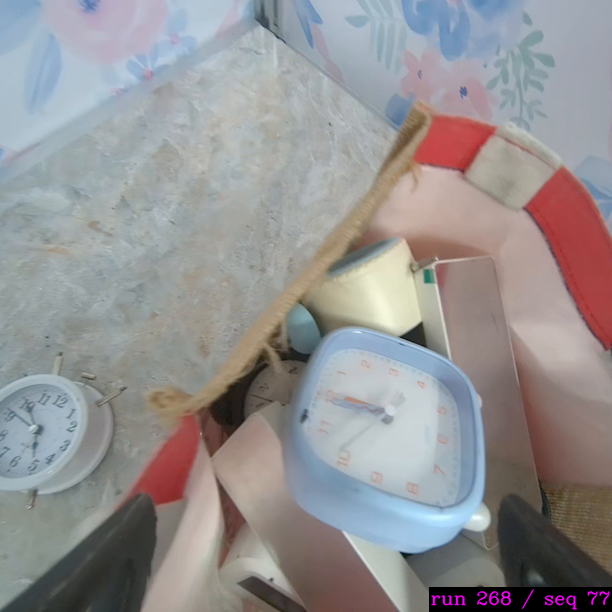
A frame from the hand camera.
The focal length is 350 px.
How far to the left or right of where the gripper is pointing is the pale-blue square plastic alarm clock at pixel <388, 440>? 0.026 metres to the right.
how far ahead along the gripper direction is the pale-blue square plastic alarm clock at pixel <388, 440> Around 0.061 metres.
